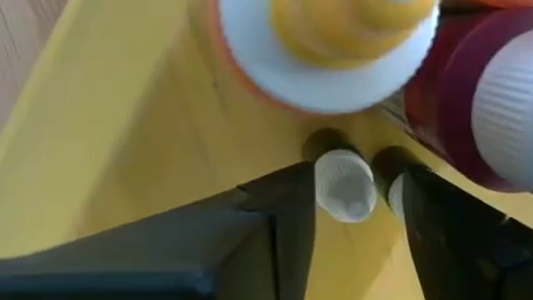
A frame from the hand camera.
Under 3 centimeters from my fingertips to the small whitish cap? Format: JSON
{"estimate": true}
